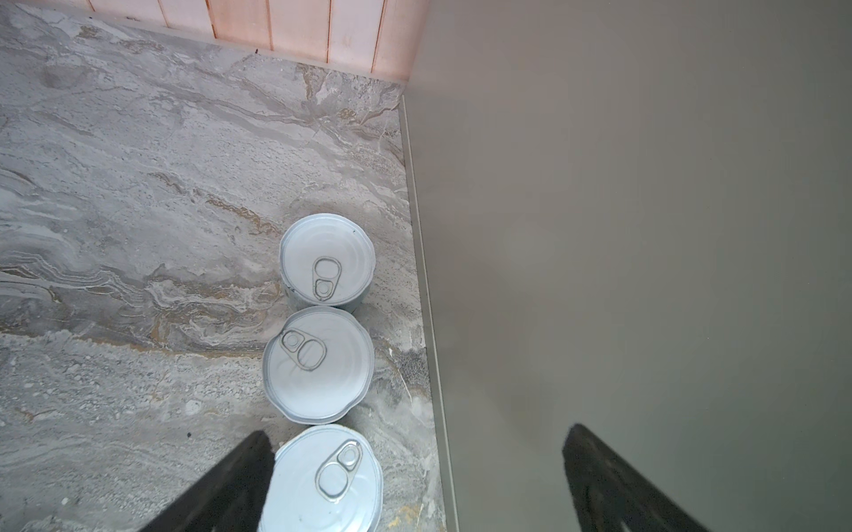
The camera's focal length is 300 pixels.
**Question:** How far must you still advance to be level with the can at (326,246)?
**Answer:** roughly 16.3 centimetres

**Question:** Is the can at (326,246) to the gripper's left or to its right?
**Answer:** left

